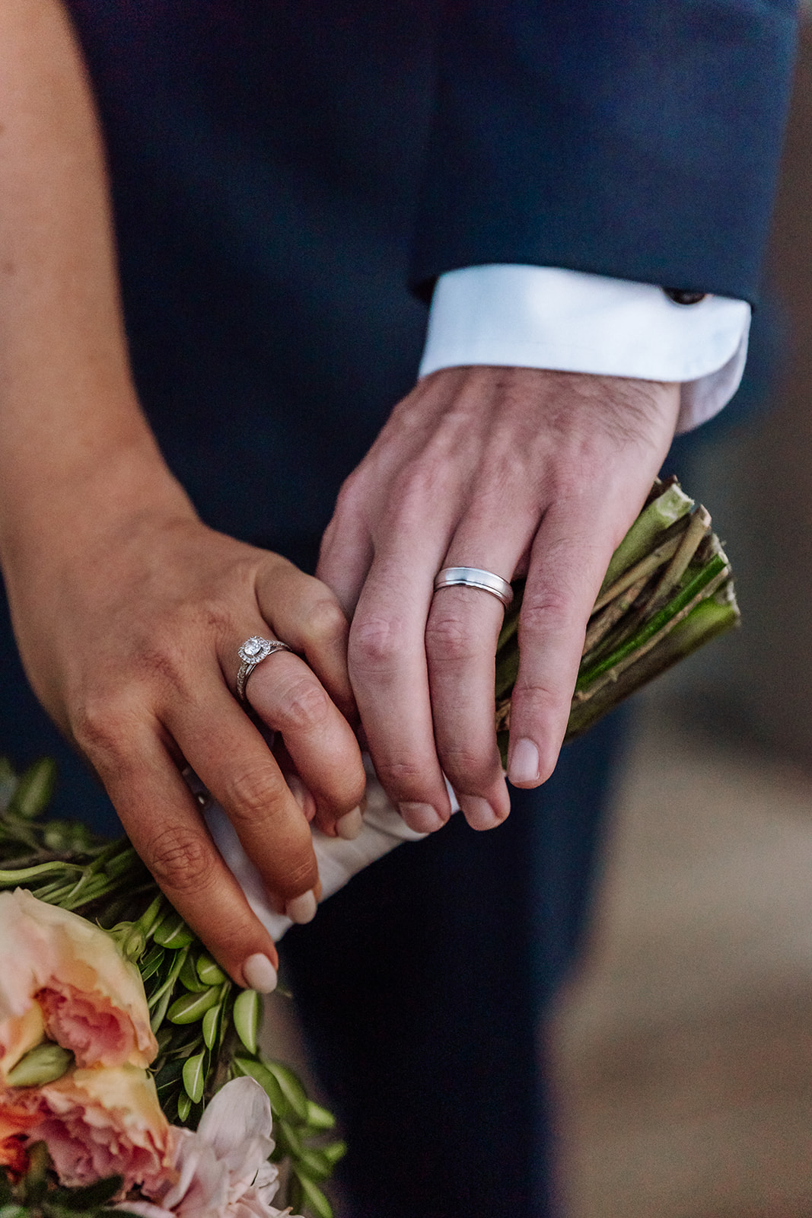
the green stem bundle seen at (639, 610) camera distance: 12.8 inches.
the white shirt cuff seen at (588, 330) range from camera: 13.9 inches.
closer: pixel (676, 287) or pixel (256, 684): Pixel (256, 684).
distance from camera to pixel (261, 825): 11.6 inches.
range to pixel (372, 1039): 13.8 inches.
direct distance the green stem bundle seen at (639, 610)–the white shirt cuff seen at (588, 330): 3.4 inches.
